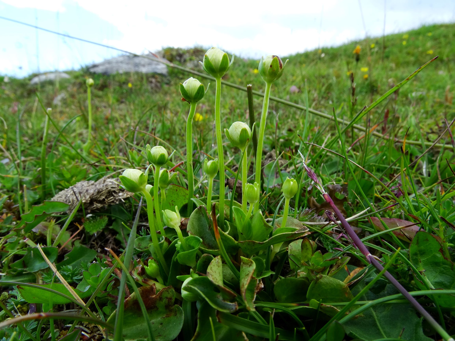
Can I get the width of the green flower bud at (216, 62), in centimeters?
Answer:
Around 1.1 centimeters across.
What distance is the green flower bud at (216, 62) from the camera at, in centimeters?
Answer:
About 11.8 centimeters from the camera.
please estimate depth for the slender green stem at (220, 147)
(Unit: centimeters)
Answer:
Approximately 12.2 centimeters.
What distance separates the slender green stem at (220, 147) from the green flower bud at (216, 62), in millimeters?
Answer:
It's about 31 millimeters.
